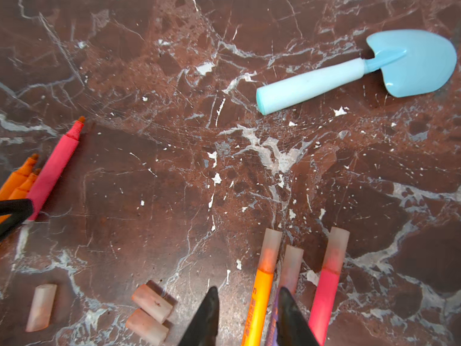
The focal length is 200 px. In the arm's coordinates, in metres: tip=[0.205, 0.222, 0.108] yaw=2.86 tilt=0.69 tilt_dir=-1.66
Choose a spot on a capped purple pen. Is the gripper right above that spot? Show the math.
Capped purple pen: pixel (290, 264)
Going straight down, the gripper lands at: (258, 264)
Gap right in the image ≈ 0.028 m
Gap up in the image ≈ -0.001 m
Image right, in the arm's axes = (cos(yaw), sin(yaw)) = (cos(2.86), sin(2.86)) = (-0.961, 0.278)
Image up, in the arm's axes = (-sin(yaw), cos(yaw)) = (-0.278, -0.961)
Move = gap right × image right + gap up × image up = 0.028 × (-0.961, 0.278) + (-0.001) × (-0.278, -0.961) = (-0.027, 0.009) m
Goal = tip + move = (0.205, 0.222) + (-0.027, 0.009) = (0.178, 0.231) m
Distance to move = √((-0.027)² + 0.009²) = 0.028 m
Lined up (within 0.02 m)? 0.028 ≥ 0.02, so no
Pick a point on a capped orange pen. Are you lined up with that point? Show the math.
Capped orange pen: pixel (257, 298)
Going straight down, the gripper lands at: (258, 264)
Gap right in the image ≈ -0.001 m
Gap up in the image ≈ -0.026 m
Image right, in the arm's axes = (cos(yaw), sin(yaw)) = (cos(2.86), sin(2.86)) = (-0.961, 0.278)
Image up, in the arm's axes = (-sin(yaw), cos(yaw)) = (-0.278, -0.961)
Move = gap right × image right + gap up × image up = -0.001 × (-0.961, 0.278) + (-0.026) × (-0.278, -0.961) = (0.008, 0.025) m
Goal = tip + move = (0.205, 0.222) + (0.008, 0.025) = (0.213, 0.247) m
Distance to move = √(0.008² + 0.025²) = 0.026 m
Lined up (within 0.02 m)? 0.026 ≥ 0.02, so no
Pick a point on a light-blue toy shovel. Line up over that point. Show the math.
Light-blue toy shovel: pixel (354, 77)
Going straight down, the gripper lands at: (258, 264)
Gap right in the image ≈ 0.095 m
Gap up in the image ≈ 0.160 m
Image right, in the arm's axes = (cos(yaw), sin(yaw)) = (cos(2.86), sin(2.86)) = (-0.961, 0.278)
Image up, in the arm's axes = (-sin(yaw), cos(yaw)) = (-0.278, -0.961)
Move = gap right × image right + gap up × image up = 0.095 × (-0.961, 0.278) + 0.160 × (-0.278, -0.961) = (-0.136, -0.127) m
Goal = tip + move = (0.205, 0.222) + (-0.136, -0.127) = (0.069, 0.095) m
Distance to move = √((-0.136)² + (-0.127)²) = 0.186 m
Already lined up (within 0.02 m)? 0.186 ≥ 0.02, so no
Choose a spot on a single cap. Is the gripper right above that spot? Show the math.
Single cap: pixel (41, 307)
Going straight down, the gripper lands at: (258, 264)
Gap right in the image ≈ -0.213 m
Gap up in the image ≈ -0.042 m
Image right, in the arm's axes = (cos(yaw), sin(yaw)) = (cos(2.86), sin(2.86)) = (-0.961, 0.278)
Image up, in the arm's axes = (-sin(yaw), cos(yaw)) = (-0.278, -0.961)
Move = gap right × image right + gap up × image up = -0.213 × (-0.961, 0.278) + (-0.042) × (-0.278, -0.961) = (0.216, -0.019) m
Goal = tip + move = (0.205, 0.222) + (0.216, -0.019) = (0.421, 0.203) m
Distance to move = √(0.216² + (-0.019)²) = 0.217 m
Lined up (within 0.02 m)? 0.217 ≥ 0.02, so no
